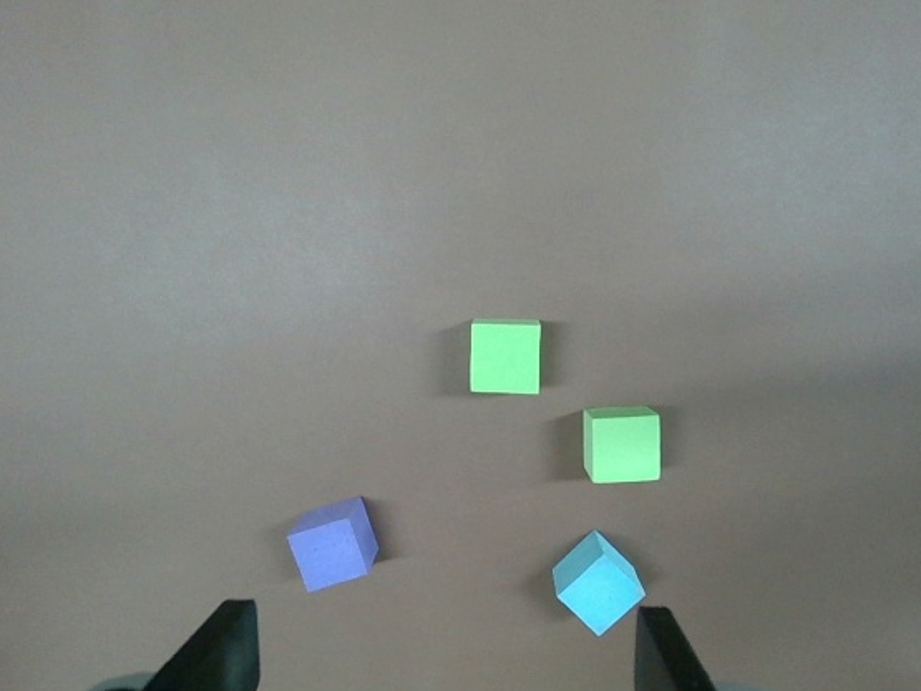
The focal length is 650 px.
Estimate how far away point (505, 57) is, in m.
0.570
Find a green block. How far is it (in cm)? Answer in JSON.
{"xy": [621, 437], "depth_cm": 57.2}
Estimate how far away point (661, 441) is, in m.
0.634
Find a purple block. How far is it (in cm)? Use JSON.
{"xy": [334, 539], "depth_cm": 59.2}
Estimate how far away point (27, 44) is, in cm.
56.7
